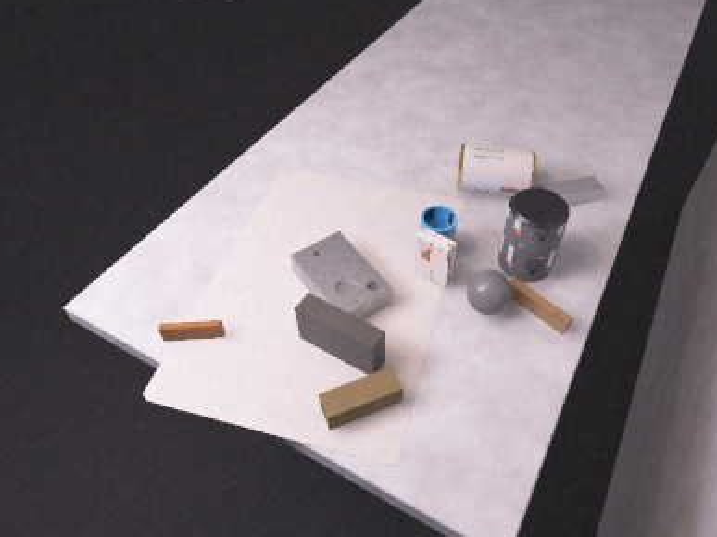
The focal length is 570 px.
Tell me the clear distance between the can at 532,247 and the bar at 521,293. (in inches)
0.5 inches

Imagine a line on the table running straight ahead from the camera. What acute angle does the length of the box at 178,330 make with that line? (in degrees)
89 deg

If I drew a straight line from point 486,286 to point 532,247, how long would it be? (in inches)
3.1 inches

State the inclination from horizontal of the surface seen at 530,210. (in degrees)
1 deg

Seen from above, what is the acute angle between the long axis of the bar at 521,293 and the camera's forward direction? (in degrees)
40 deg

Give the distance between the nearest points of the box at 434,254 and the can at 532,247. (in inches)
2.8 inches

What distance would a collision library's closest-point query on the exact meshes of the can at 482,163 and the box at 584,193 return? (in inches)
0.5 inches

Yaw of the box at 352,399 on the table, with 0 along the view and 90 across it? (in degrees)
70 deg

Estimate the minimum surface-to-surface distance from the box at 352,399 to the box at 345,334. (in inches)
0.4 inches

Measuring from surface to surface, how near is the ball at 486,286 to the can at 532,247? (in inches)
1.2 inches

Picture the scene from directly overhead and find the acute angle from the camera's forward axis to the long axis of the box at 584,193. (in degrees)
77 deg

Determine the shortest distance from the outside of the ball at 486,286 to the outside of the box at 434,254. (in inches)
1.1 inches

